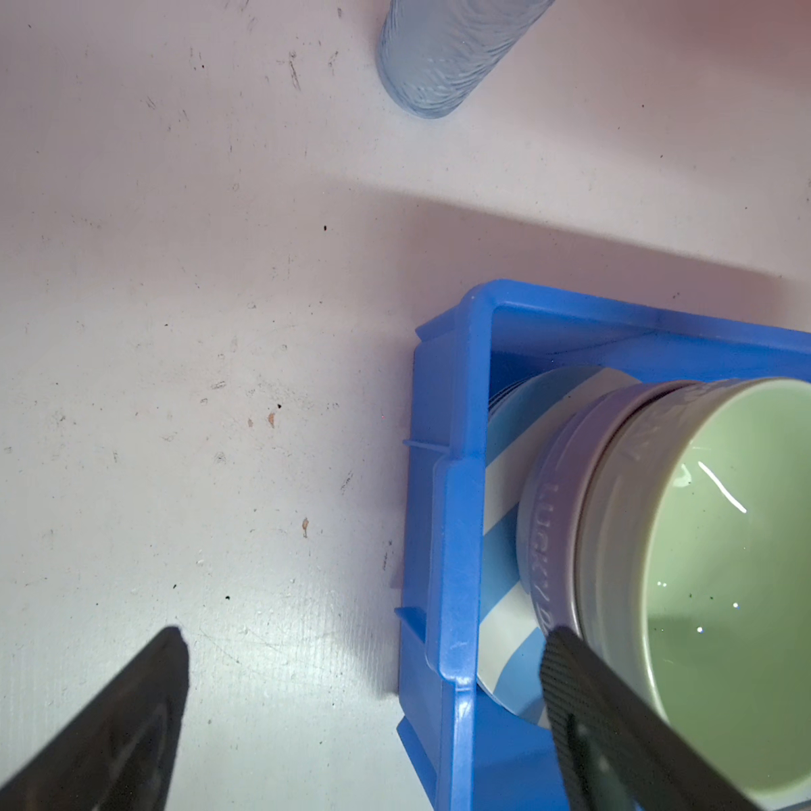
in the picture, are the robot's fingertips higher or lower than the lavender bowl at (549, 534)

lower

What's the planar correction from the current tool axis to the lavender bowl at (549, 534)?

3.2 in right, 2.0 in down

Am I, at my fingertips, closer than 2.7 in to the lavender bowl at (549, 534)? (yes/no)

no

